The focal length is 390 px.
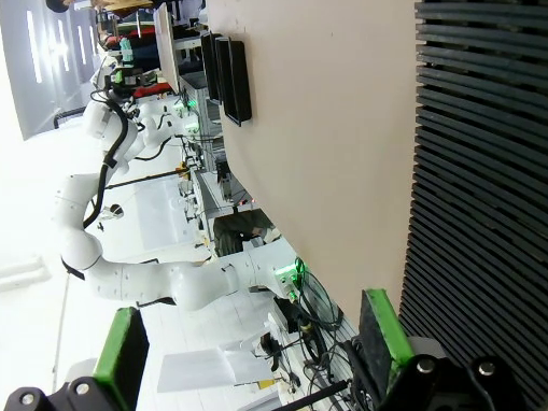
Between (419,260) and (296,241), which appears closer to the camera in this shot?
(419,260)

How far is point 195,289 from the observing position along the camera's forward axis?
1.05 meters

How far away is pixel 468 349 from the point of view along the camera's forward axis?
0.890 ft

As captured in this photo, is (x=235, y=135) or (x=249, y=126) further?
(x=235, y=135)

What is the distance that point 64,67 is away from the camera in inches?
217.94

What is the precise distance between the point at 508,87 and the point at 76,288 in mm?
4575

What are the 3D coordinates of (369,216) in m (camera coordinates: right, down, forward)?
(0.108, 0.013, 0.432)

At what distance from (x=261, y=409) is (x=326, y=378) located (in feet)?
5.42

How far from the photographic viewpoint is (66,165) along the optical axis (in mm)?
3807

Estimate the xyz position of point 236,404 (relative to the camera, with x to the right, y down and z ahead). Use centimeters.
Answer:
(-30.5, 162.4, 289.5)

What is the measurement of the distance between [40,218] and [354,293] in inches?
171.68

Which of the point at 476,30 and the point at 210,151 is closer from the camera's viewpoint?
the point at 476,30

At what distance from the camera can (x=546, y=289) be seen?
194 millimetres

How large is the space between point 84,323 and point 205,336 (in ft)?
4.22

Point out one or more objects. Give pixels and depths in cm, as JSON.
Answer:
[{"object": "long black slotted rack", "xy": [506, 153], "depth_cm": 20.6}]

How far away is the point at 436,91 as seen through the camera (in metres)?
0.26

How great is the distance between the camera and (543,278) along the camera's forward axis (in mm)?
193

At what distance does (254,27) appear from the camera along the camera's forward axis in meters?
0.65
